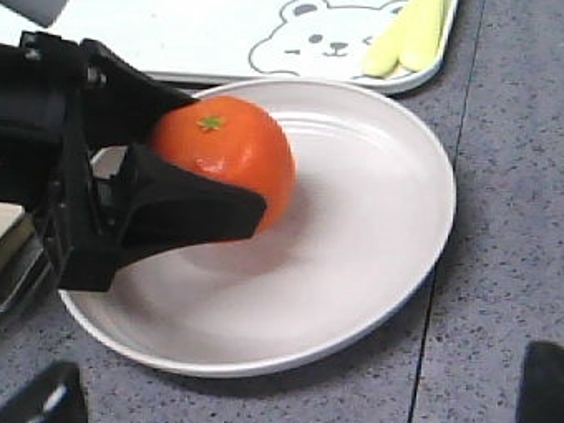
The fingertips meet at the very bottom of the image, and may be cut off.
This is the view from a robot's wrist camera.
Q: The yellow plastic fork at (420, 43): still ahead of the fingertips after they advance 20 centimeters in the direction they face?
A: Yep.
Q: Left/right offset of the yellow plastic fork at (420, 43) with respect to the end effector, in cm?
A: right by 7.1
